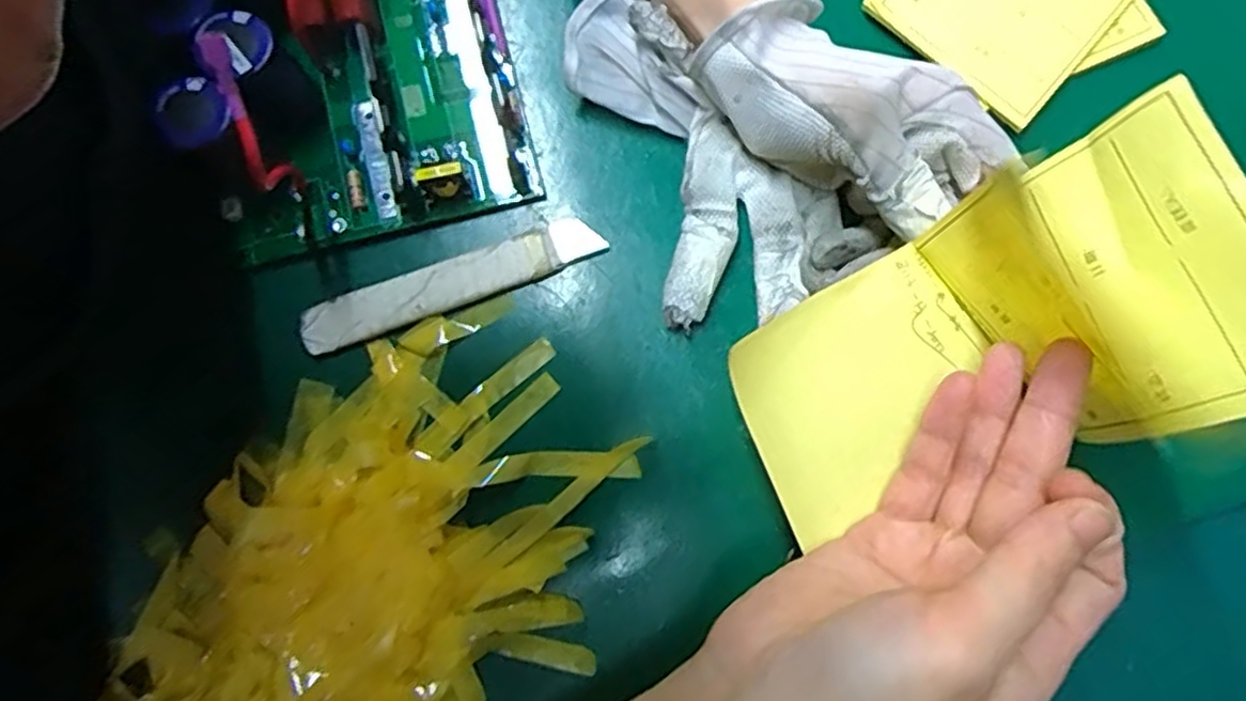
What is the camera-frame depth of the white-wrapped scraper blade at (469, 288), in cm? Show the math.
Opposite edges: (301, 335), (597, 233)
Actual span parallel to the image plane ≈ 13.7 cm
Span in pixels = √((597 - 301)² + (335 - 233)²) = 313 px
Focal length ≈ 750 px
Distance = focal length × actual span / span in pixels = 750 × 13.7 / 313 = 32.8 cm
